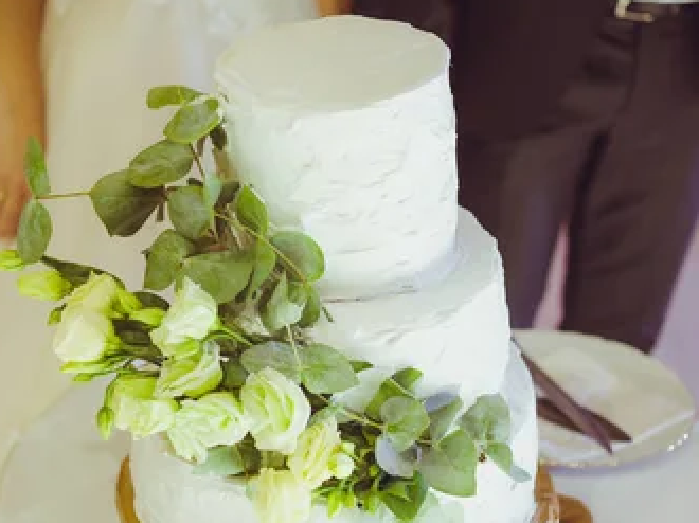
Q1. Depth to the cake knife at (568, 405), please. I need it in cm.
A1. 164.3

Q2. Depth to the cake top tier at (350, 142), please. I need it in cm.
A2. 128.4

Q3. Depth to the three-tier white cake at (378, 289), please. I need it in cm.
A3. 133.7

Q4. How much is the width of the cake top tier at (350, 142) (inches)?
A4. 5.3

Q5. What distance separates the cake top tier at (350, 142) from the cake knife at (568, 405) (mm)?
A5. 441

